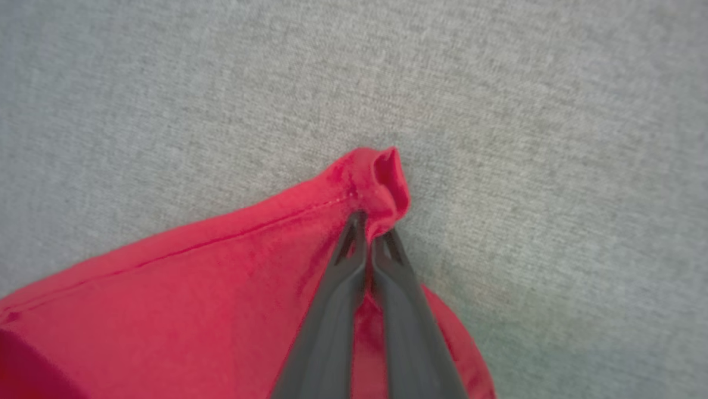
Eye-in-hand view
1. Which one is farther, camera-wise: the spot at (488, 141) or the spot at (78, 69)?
The farther one is the spot at (78, 69).
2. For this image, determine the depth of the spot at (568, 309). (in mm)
Roughly 91 millimetres from the viewpoint.
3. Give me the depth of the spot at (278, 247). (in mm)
101 millimetres from the camera.
